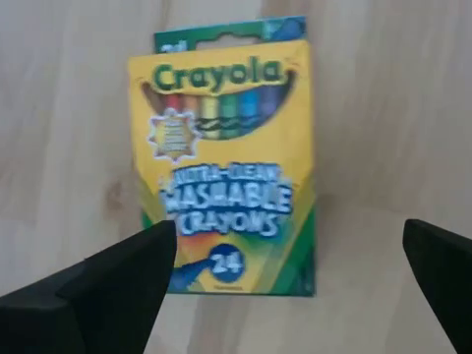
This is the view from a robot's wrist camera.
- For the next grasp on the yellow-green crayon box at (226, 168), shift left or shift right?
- left
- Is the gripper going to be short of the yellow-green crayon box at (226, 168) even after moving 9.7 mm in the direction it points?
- yes
